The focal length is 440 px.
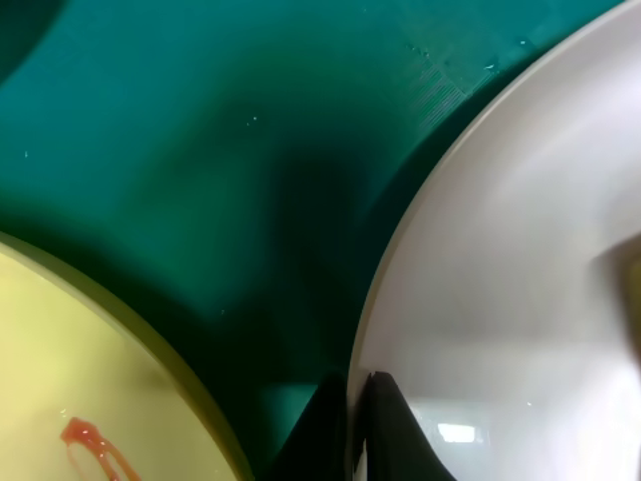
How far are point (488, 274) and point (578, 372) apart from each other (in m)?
0.03

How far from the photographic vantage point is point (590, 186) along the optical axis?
88 millimetres

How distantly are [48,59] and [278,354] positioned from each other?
0.08 meters

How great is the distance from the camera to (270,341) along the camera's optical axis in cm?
10.1

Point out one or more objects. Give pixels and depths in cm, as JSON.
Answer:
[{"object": "white plate", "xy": [530, 229], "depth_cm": 9.1}, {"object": "yellow-green plate", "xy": [20, 349], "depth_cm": 10.1}]

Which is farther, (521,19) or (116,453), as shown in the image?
(116,453)

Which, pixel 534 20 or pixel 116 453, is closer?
pixel 534 20

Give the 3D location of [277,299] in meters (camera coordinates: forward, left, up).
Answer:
(0.099, 0.010, -0.013)

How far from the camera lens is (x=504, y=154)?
0.09 m

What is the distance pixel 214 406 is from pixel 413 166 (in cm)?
7.2

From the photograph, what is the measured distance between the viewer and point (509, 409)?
0.324ft

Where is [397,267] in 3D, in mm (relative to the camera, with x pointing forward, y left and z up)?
(92, -17, -6)

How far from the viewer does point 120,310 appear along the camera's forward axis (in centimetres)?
9.9

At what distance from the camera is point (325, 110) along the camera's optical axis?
9.0cm

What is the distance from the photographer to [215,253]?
3.87 inches

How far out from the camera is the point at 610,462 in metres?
0.10

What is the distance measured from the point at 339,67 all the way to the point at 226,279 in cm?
5.2
